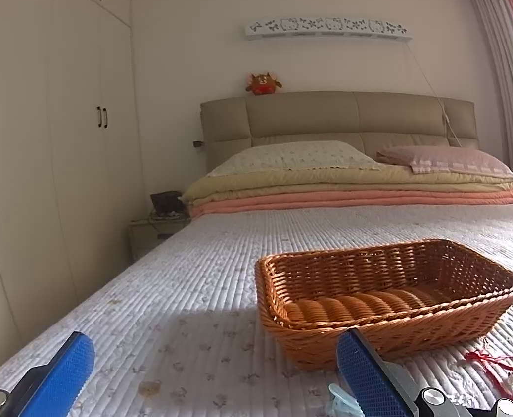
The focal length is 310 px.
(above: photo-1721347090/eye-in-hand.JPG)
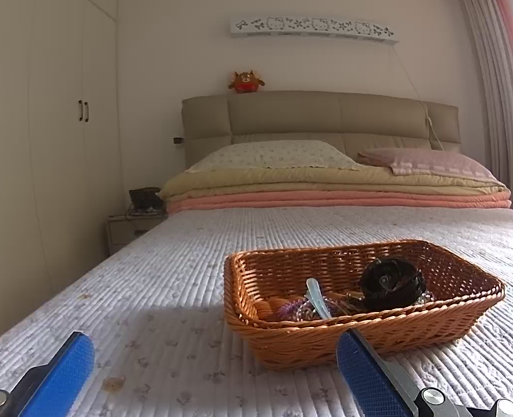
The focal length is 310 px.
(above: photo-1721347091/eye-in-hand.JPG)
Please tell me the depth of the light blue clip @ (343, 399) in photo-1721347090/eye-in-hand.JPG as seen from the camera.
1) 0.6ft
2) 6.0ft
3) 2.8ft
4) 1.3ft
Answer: 1
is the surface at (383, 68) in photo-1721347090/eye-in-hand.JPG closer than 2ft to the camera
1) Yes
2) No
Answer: 2
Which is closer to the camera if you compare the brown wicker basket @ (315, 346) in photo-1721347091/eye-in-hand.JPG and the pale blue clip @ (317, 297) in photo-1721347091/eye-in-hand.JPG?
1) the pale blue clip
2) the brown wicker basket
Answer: 2
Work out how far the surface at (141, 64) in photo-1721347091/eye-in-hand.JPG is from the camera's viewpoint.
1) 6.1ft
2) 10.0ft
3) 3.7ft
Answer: 1
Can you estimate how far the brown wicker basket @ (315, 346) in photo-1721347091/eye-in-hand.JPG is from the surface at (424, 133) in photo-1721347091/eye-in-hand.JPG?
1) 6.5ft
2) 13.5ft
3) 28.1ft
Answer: 1
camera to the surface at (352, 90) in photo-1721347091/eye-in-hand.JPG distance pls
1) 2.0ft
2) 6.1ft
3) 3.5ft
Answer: 2
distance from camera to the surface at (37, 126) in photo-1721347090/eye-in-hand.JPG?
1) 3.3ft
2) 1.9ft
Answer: 1
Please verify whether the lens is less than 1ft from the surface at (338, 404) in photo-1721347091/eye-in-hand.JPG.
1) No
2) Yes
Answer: 2
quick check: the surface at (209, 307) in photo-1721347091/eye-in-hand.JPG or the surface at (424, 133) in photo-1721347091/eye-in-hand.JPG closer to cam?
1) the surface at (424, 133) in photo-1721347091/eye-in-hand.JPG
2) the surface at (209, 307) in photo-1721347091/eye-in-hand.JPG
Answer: 2
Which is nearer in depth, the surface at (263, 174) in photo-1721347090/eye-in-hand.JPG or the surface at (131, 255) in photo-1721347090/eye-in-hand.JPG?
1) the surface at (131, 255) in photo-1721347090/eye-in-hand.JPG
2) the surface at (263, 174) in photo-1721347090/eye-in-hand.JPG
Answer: 2
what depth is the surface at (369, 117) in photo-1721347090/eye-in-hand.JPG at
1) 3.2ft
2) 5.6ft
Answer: 2
